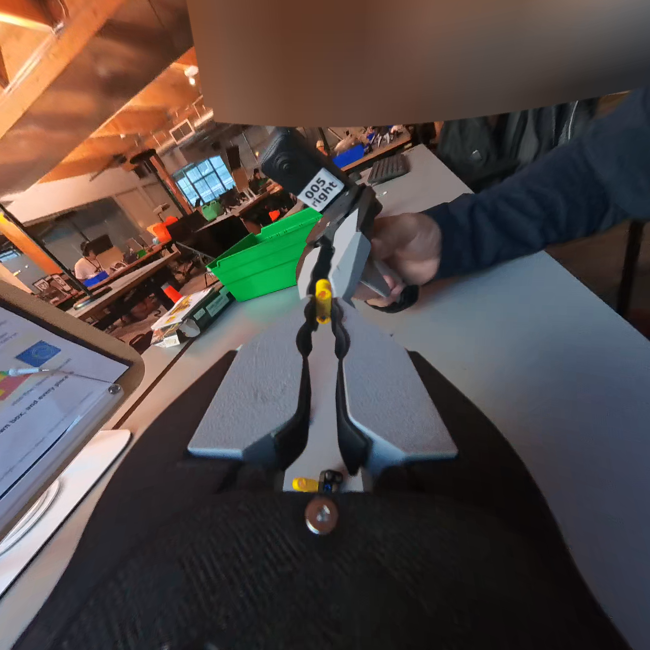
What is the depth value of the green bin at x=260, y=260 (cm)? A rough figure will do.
53 centimetres
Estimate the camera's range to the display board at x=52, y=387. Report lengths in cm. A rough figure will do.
30 centimetres
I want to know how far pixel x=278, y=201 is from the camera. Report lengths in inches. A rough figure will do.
170 inches
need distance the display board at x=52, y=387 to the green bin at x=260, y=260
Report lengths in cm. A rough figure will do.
35 centimetres
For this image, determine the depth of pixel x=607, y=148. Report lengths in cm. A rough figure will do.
27 centimetres
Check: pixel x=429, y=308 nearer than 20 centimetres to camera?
no
